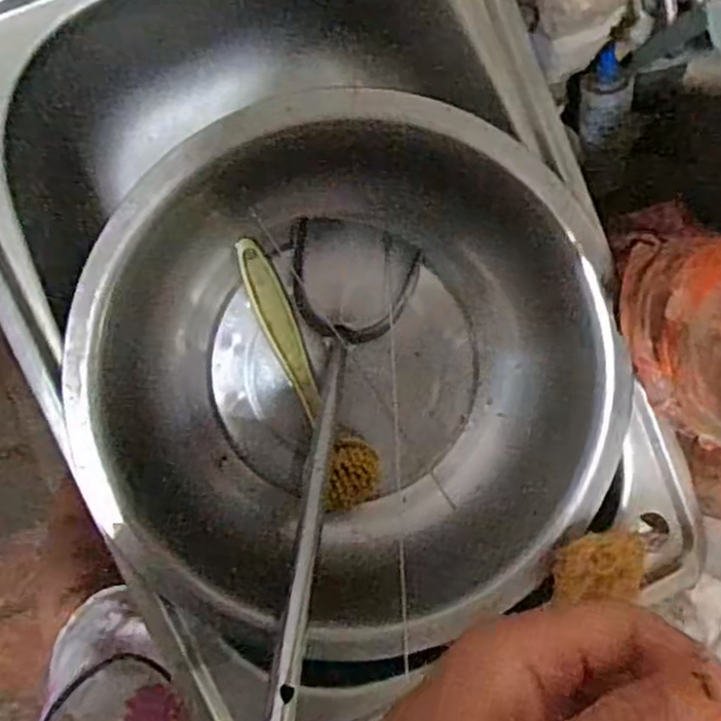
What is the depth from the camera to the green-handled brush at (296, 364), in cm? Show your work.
Opposite edges: (250, 238), (353, 506)
Actual size across the line of sight ~ 21.3 cm
Size in pixels = sqrt((353 - 250)**2 + (506 - 238)**2) = 287 px
Focal length ~ 720 px
Distance from the camera = focal length * actual size / size in pixels = 720 * 21.3 / 287 = 53.4 cm
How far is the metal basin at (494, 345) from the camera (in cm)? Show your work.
Opposite edges: (345, 88), (345, 659)
Actual size across the line of sight ~ 40.7 cm
Size in pixels = 659 - 88 = 571 px
Distance from the camera = focal length * actual size / size in pixels = 720 * 40.7 / 571 = 51.3 cm
